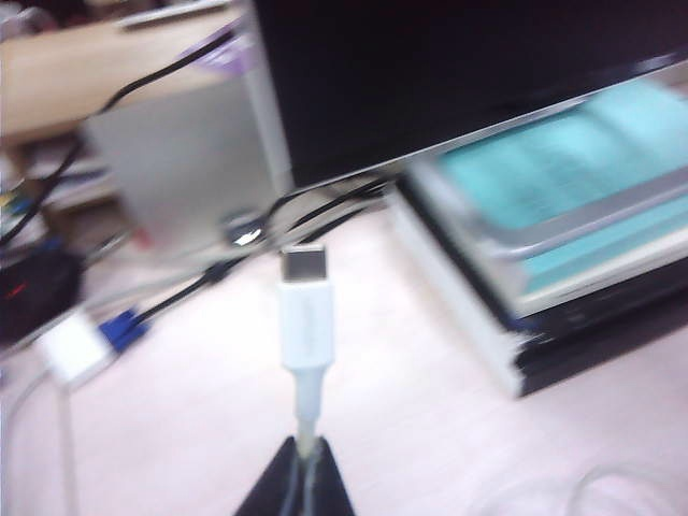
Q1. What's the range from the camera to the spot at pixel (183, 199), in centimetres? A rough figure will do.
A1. approx. 45cm

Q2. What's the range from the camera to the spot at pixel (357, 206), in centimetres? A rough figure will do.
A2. approx. 52cm

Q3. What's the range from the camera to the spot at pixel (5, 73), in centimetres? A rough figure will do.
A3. approx. 48cm

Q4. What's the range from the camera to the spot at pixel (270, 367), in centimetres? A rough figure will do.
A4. approx. 40cm

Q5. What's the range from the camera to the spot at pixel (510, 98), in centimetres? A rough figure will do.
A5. approx. 29cm

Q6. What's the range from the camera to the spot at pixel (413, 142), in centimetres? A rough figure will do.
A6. approx. 28cm

